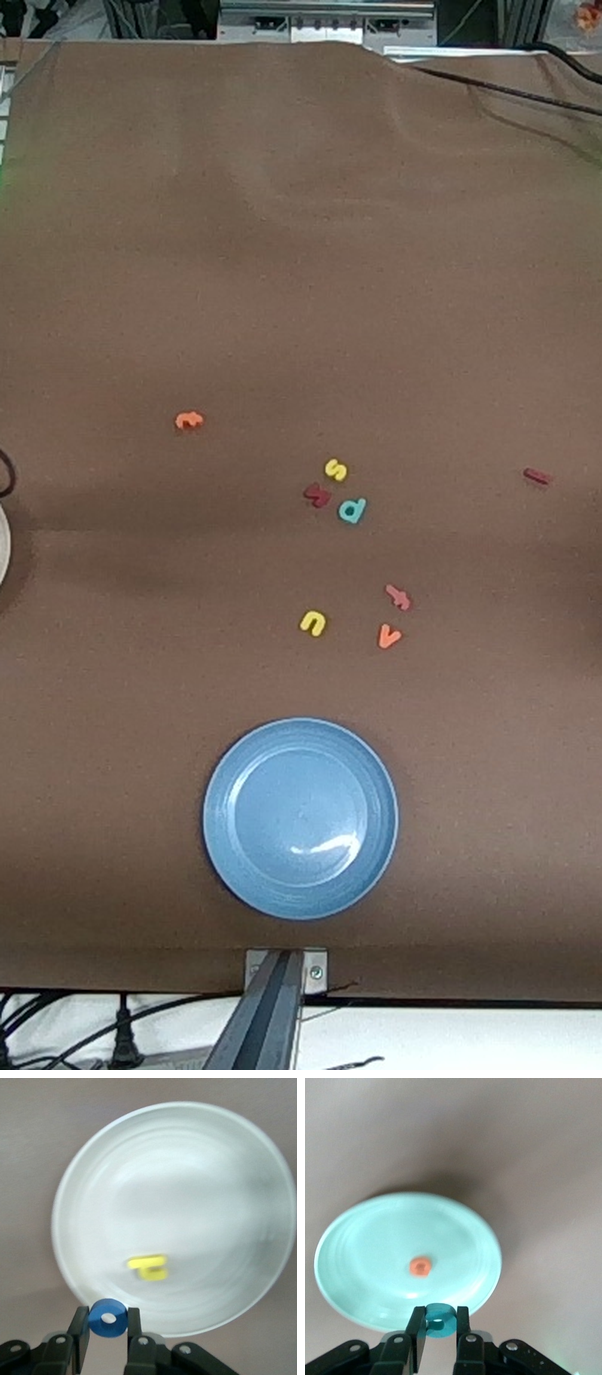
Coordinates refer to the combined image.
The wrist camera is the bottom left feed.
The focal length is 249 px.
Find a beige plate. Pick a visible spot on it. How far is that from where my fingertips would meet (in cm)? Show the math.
Where the fingertips would meet: at (109, 1322), depth ≈ 16.4 cm
Beige plate: at (207, 1173), depth ≈ 21.2 cm
Ahead = object depth − fingertip depth = 21.2 − 16.4 = 4.8 cm
Right of the fingertips ≈ 8.0 cm
Down from the fingertips ≈ -11.0 cm
Distance = √(ahead² + right² + down²) = √(4.8² + 8.0² + (-11.0)²) = 14.4 cm
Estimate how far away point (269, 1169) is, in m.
0.196
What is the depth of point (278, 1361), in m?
0.269
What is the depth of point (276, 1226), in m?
0.210
